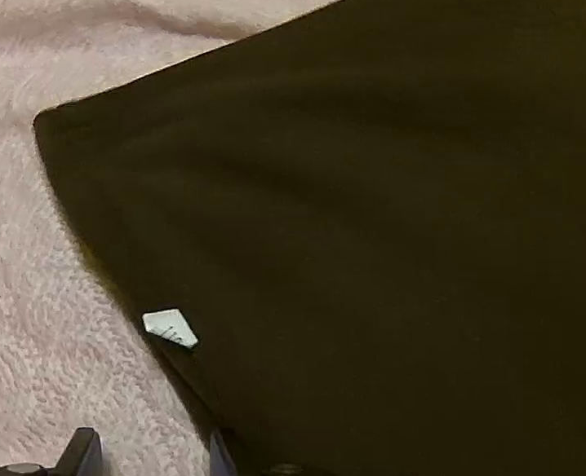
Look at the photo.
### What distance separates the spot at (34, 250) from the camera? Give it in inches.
7.3 inches

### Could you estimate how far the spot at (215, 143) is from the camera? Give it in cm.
20.5 centimetres

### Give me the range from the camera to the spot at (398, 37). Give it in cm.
23.3 centimetres

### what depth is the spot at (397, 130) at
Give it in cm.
21.9 centimetres

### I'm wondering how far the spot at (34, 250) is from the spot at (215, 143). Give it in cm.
7.0 centimetres

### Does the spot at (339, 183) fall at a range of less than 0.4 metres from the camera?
Yes

